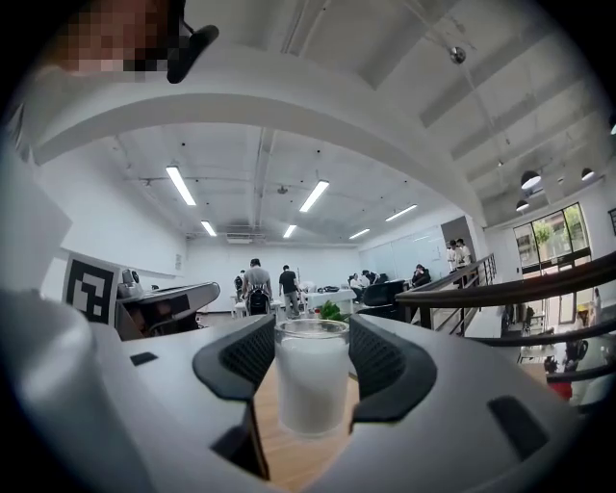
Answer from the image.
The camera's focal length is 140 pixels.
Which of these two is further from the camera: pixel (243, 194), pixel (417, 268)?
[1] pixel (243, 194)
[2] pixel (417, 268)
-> [2]
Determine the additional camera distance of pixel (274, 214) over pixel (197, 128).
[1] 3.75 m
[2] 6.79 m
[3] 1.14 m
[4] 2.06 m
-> [1]
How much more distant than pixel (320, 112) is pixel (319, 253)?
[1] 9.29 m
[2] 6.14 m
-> [2]
